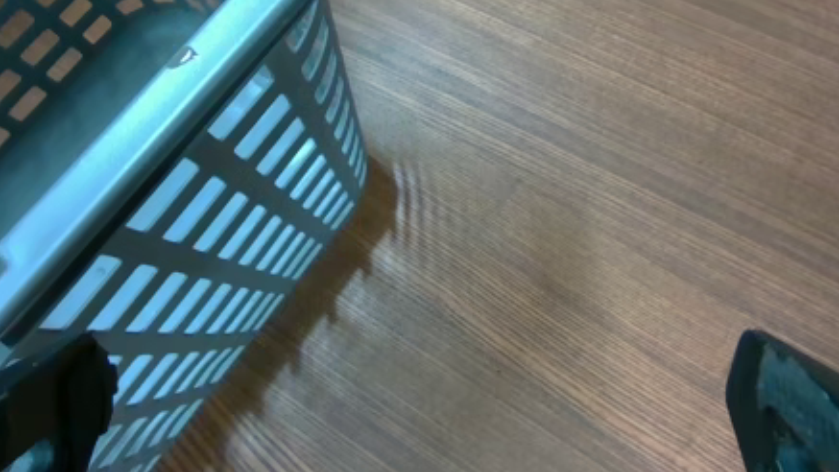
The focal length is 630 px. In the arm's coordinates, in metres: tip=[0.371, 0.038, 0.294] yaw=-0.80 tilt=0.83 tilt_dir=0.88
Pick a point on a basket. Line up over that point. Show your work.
Basket: at (87, 158)
Spot straight below the gripper: (480, 384)
Gap right in the picture ≈ -0.081 m
Gap up in the picture ≈ 0.046 m
Picture right, in the arm's axes = (cos(yaw), sin(yaw)) = (cos(-0.80), sin(-0.80)) = (0.697, -0.717)
Picture up, in the arm's axes = (-sin(yaw), cos(yaw)) = (0.717, 0.697)
Move = gap right * picture right + gap up * picture up = -0.081 * (0.697, -0.717) + 0.046 * (0.717, 0.697) = (-0.023, 0.090) m
Target = tip + move = (0.371, 0.038) + (-0.023, 0.090) = (0.348, 0.128) m
Length of the move = sqrt((-0.023)^2 + 0.090^2) = 0.093 m
Lined up to begin with (within 0.02 m)? 0.093 >= 0.02, so no
